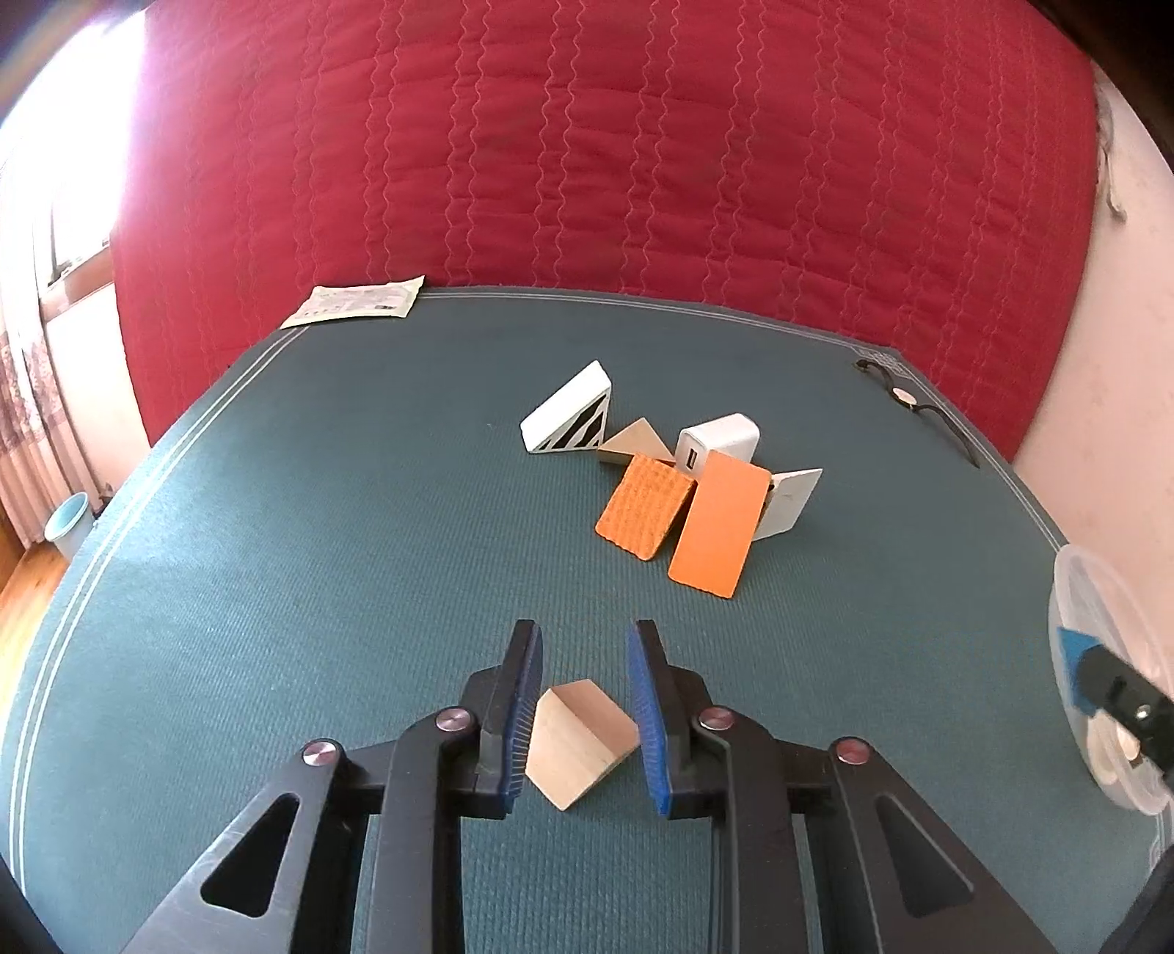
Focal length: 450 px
(1) If pixel size alone were used to judge real size, would that method underestimate or overestimate the wooden block at (731, 488) relative to the paper slip?
Solution: Overestimate
(2) After rotating the picture a whole turn, is the paper slip on the left or right of the wooden block at (731, 488)?
Solution: Left
(3) To swap the paper slip and the wooden block at (731, 488), which way should someone at the camera slide the paper slip, right or left?
Solution: Right
